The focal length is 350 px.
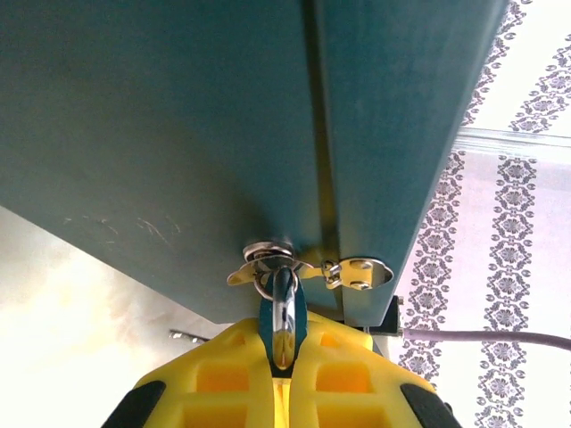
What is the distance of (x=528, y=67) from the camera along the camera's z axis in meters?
0.567

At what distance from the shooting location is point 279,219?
0.073 metres

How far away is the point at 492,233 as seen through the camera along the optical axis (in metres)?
0.686

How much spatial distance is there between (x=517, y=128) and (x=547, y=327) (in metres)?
0.387

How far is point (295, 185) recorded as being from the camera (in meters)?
0.062

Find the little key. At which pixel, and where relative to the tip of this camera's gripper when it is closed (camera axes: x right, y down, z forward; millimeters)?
(284, 312), offset (0, -14, -20)

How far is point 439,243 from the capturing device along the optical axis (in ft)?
2.305

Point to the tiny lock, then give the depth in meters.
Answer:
[268, 254], 0.082 meters

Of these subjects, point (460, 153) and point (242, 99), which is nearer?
point (242, 99)

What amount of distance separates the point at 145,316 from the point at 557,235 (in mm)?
767

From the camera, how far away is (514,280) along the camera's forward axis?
25.51 inches

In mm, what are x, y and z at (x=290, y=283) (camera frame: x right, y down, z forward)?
(2, 15, 78)

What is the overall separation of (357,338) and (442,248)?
65.0 cm

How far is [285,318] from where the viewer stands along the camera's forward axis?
0.073 metres

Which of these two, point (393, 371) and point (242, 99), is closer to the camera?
point (242, 99)

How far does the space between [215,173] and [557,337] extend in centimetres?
69.6

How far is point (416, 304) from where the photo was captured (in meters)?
0.672

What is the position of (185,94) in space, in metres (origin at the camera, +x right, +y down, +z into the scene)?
(-0.013, -0.017, 0.048)

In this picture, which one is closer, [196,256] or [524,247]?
[196,256]
